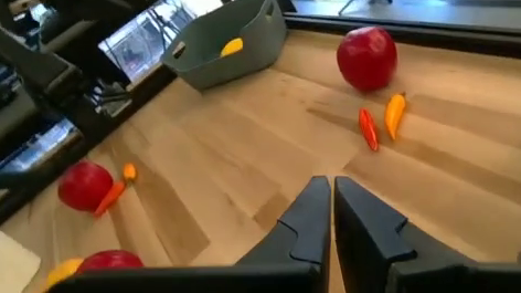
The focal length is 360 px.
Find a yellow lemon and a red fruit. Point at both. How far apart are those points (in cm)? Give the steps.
Yellow lemon: at (233, 46), depth ≈ 56.6 cm
Red fruit: at (368, 46), depth ≈ 37.2 cm
Gap across the image ≈ 18.4 cm
Depth gap = 56.6 - 37.2 = 19.4 cm
Distance = √(gap across the image² + depth gap²) = √(18.4² + 19.4²) = 26.7 cm
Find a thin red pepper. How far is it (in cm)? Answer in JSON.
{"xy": [368, 128], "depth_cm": 35.1}
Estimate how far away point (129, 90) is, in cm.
76.9
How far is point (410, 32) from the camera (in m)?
0.423
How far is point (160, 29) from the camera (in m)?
3.254
